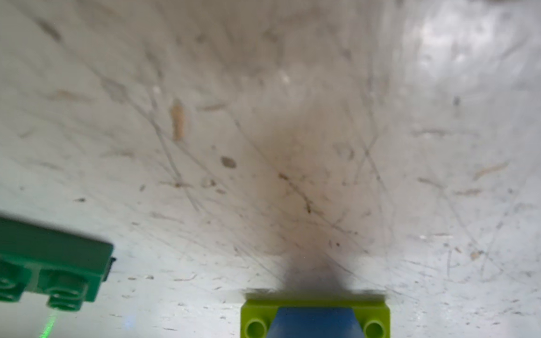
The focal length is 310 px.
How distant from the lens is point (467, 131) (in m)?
0.05

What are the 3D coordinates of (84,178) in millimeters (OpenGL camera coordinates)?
(-40, -3, -75)

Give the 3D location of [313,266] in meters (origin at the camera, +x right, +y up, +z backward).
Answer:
(0.015, -0.032, -0.104)

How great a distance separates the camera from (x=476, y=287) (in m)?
0.11

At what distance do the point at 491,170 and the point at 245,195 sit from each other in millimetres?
54

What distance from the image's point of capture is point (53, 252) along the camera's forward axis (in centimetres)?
9.3

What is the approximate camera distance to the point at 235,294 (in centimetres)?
13.2

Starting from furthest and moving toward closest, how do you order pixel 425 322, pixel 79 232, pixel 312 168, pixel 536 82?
pixel 425 322 → pixel 79 232 → pixel 312 168 → pixel 536 82

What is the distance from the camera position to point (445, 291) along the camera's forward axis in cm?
11.4

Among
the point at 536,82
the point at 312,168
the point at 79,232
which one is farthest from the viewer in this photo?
the point at 79,232

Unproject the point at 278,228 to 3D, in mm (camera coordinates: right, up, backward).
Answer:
(3, -16, -86)

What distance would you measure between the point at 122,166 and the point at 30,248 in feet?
0.15

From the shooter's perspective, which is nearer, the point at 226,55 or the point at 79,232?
the point at 226,55

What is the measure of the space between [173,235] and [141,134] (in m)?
0.04

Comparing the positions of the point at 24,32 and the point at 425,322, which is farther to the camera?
the point at 425,322

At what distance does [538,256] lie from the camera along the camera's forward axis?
8.5cm

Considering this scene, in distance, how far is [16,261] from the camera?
0.09 m

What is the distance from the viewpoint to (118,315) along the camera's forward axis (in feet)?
0.55

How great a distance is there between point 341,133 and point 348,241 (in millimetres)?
42

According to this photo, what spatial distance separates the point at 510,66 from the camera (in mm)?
43

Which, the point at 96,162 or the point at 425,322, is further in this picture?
the point at 425,322

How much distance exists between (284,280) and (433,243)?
5.6 centimetres

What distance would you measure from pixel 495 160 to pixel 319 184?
0.04 m
